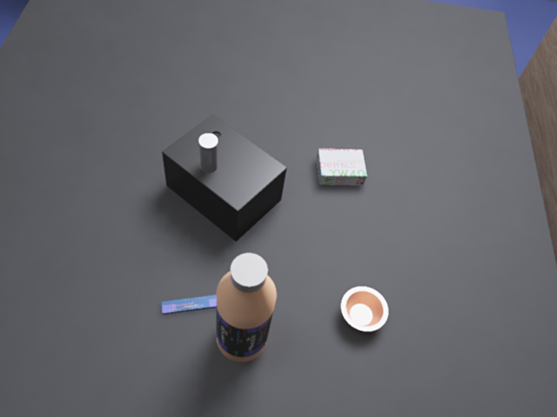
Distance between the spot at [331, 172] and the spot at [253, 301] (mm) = 270 mm
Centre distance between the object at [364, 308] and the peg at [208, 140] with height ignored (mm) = 228 mm
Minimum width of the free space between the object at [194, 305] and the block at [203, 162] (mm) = 70 mm
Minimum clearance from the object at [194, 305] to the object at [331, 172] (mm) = 196 mm
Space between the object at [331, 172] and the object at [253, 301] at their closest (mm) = 198 mm
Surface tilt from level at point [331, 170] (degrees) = 1 degree
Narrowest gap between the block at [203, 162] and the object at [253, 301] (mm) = 89 mm
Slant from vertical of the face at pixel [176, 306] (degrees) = 89 degrees
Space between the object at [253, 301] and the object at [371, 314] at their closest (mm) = 81 mm
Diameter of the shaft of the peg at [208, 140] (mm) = 19 mm
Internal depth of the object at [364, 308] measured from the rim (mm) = 17 mm
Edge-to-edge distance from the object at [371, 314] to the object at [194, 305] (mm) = 128 mm
